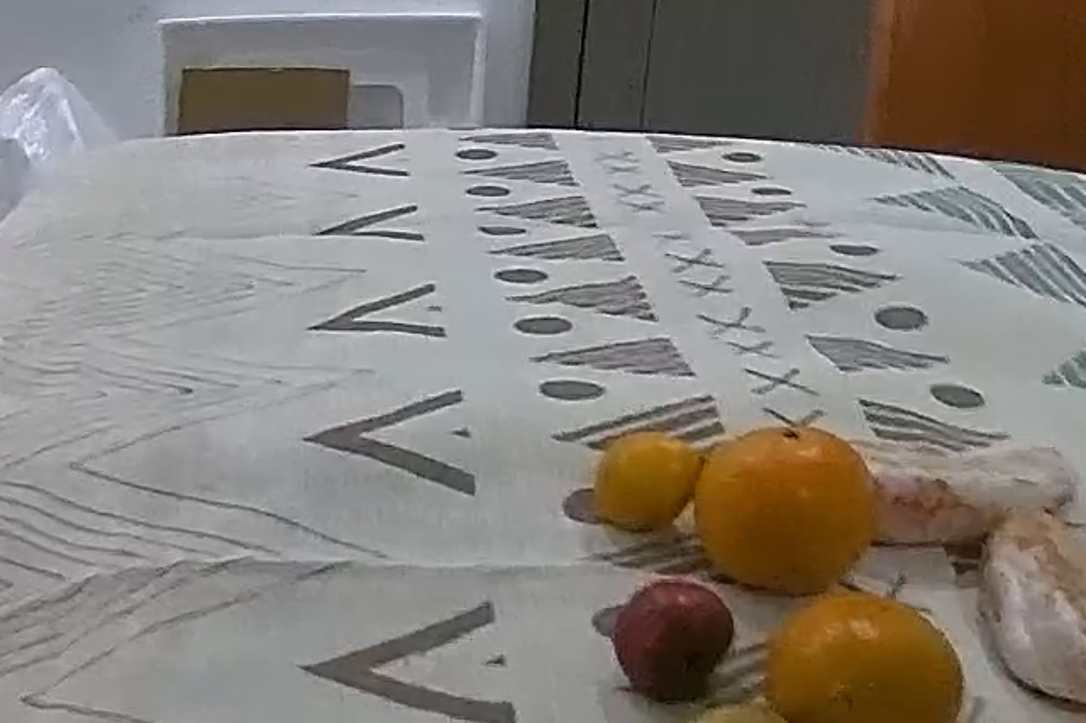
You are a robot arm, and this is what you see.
**Sweeping sideways from the photo's centre, which direction gets you to the edge without ever passing the small orange located at (864, 681), left or right?
[a] left
[b] right**
[a] left

**A cursor meant for the small orange located at (864, 681) was placed on the small red fruit located at (676, 627) by mistake. Which direction, as seen in this photo, corrects it: left or right?
[a] left
[b] right**
[b] right

**Starting a slow downward pan at the top of the picture, which would a viewer see before the other: the small red fruit located at (676, 627) or the large orange located at (780, 505)?
[a] the small red fruit
[b] the large orange**
[b] the large orange

**If you rotated this photo by 180 degrees, would the large orange located at (780, 505) be the higher of the two, compared with the small red fruit located at (676, 627)?
[a] no
[b] yes**
[a] no

